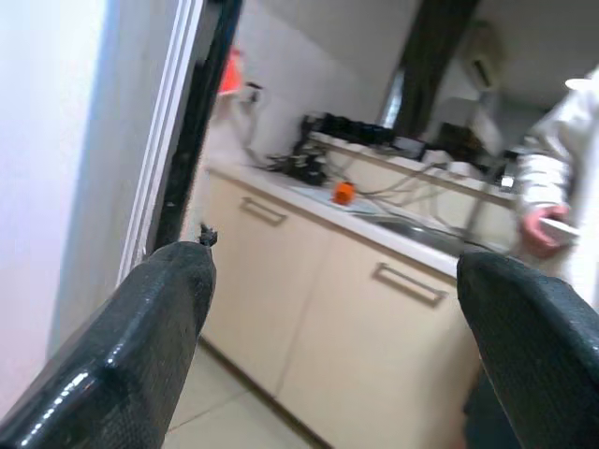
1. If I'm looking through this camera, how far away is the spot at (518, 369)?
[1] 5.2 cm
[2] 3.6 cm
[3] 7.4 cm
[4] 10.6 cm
[3] 7.4 cm
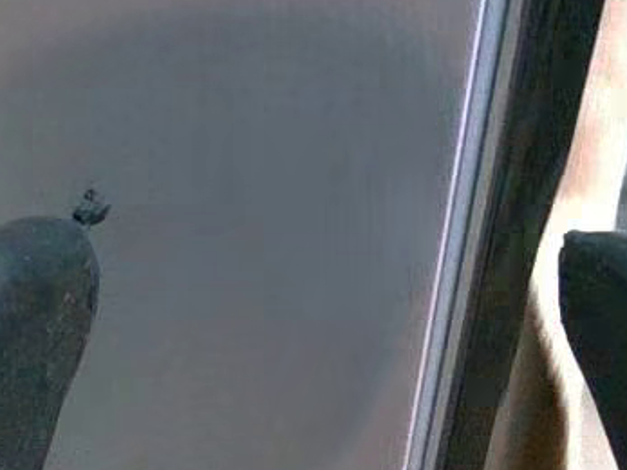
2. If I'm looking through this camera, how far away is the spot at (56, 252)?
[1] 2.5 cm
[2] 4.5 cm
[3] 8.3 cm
[3] 8.3 cm
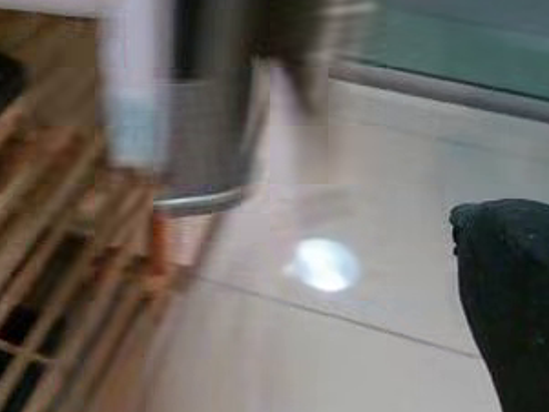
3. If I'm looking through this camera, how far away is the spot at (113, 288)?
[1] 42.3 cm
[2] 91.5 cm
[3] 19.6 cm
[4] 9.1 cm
[2] 91.5 cm
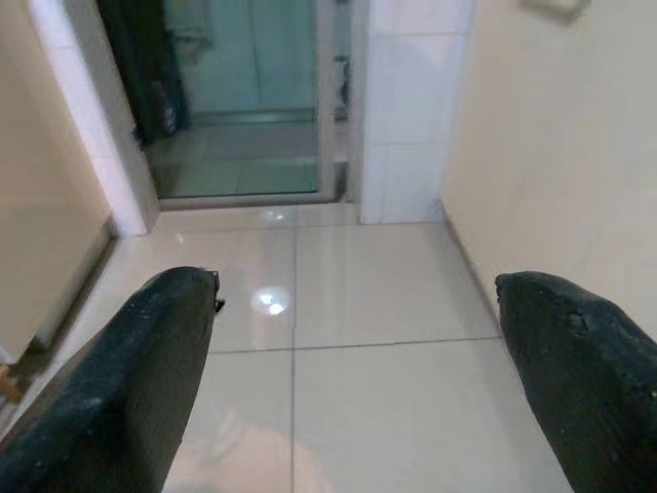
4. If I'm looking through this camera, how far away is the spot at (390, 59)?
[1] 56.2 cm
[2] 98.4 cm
[2] 98.4 cm
